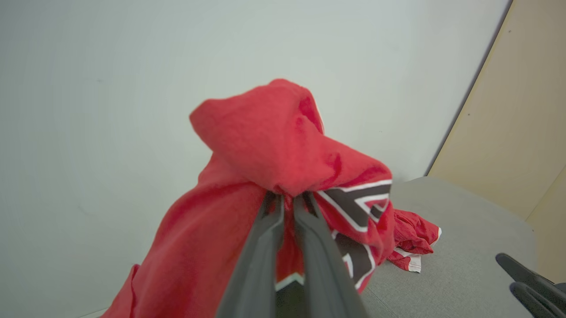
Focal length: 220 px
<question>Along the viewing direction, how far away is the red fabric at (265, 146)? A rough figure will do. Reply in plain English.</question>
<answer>It's roughly 9 cm from the lens.</answer>
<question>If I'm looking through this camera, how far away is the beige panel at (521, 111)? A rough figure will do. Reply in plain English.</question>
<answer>It's 97 cm away.</answer>
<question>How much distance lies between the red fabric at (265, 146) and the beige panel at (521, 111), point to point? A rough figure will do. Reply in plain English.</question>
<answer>Looks like 148 cm.</answer>
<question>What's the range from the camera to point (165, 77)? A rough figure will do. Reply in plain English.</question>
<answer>Roughly 39 cm from the viewpoint.</answer>
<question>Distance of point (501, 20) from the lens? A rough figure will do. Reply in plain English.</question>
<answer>It's 110 cm away.</answer>
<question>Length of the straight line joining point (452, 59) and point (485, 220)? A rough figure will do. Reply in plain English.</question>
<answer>approx 75 cm</answer>
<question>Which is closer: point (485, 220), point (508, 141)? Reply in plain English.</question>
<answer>It looks like point (485, 220) is nearer.</answer>
